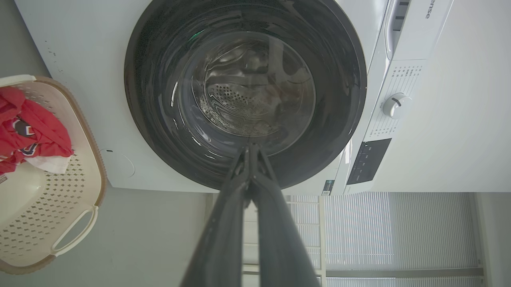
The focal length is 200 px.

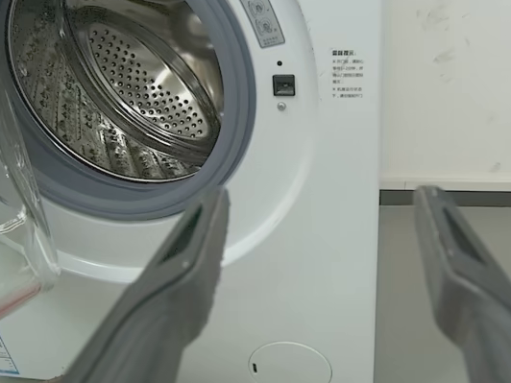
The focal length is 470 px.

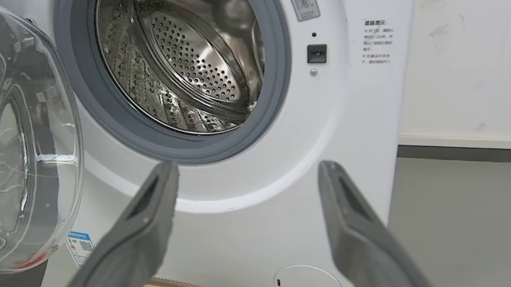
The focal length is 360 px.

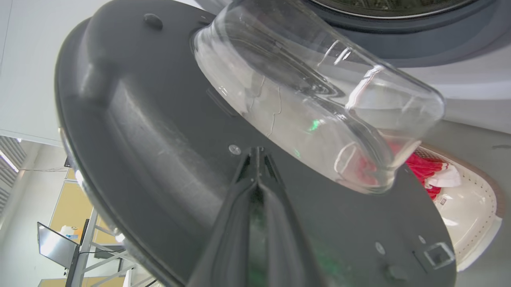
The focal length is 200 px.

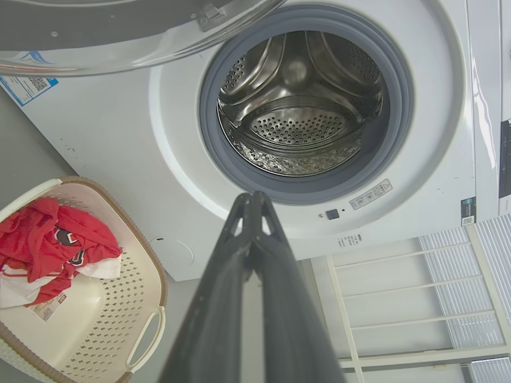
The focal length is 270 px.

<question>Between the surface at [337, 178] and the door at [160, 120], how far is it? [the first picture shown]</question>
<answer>0.497 m</answer>
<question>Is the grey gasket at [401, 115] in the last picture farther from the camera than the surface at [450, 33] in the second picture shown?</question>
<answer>No</answer>
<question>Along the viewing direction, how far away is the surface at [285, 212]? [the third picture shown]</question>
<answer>0.530 m</answer>
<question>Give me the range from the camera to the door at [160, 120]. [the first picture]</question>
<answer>0.444 m</answer>
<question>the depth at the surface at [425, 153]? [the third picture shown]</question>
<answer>1.060 m</answer>
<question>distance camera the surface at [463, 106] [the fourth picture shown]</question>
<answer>0.334 m</answer>
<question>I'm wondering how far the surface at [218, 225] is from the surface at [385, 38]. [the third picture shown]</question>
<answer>0.370 m</answer>
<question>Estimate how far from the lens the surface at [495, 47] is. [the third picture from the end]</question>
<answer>0.886 m</answer>
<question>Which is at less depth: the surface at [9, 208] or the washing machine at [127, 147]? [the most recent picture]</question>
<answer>The surface at [9, 208]</answer>
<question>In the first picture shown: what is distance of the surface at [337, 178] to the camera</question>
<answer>0.567 m</answer>
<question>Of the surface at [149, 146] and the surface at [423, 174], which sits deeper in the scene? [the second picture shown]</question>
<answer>The surface at [423, 174]</answer>
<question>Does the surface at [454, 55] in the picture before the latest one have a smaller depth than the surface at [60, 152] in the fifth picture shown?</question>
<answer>Yes</answer>
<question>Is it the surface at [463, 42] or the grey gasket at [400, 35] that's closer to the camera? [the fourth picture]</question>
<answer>The surface at [463, 42]</answer>
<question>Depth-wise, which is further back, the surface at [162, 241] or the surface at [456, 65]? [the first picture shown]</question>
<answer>The surface at [162, 241]</answer>
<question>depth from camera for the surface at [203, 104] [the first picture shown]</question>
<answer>0.506 m</answer>
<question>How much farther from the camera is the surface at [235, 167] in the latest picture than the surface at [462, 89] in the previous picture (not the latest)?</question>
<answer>0.233 m</answer>
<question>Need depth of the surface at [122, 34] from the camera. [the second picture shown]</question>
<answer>0.874 m</answer>
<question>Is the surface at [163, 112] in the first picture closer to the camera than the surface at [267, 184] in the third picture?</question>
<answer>Yes</answer>
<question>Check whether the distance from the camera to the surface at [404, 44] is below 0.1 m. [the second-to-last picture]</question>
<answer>No</answer>
